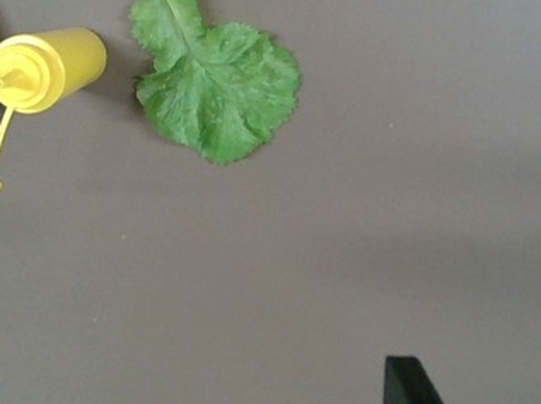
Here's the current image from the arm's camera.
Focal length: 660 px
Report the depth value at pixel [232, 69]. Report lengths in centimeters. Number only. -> 51.4
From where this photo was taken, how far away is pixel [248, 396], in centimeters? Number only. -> 61.7
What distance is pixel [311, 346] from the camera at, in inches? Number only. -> 23.7
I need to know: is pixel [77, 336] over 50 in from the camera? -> No
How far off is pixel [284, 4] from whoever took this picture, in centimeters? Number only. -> 50.9
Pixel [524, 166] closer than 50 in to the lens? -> Yes
